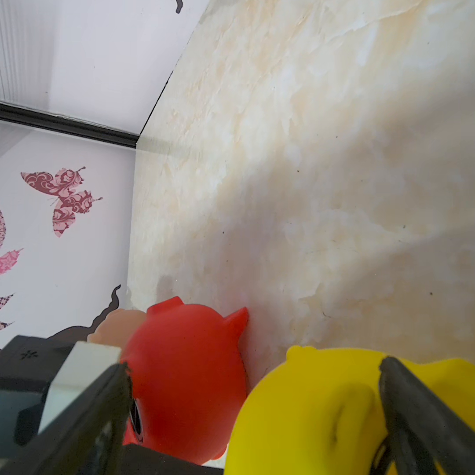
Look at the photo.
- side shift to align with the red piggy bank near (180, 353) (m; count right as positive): -0.056
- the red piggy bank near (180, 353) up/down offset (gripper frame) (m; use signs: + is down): 0.101
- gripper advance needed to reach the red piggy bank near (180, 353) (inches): 3.6
